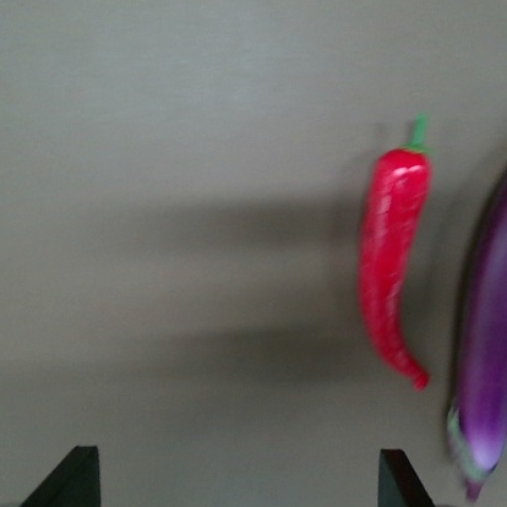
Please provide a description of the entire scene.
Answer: A red chili pepper with a green stem lies on a plain grey surface, with a purple eggplant partly visible at the right edge. Two dark gripper fingertips appear at the bottom of the image, and soft shadows fall across the surface.
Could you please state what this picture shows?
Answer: The picture shows a red chili pepper and part of a purple eggplant on a grey surface, with the tips of a dark gripper visible at the bottom edge.
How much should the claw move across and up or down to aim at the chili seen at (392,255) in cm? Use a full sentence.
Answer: To point right at the chili seen at (392,255), I need to shift 8.2 cm to the right and 6.5 cm up.
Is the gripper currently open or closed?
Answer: The gripper is open.
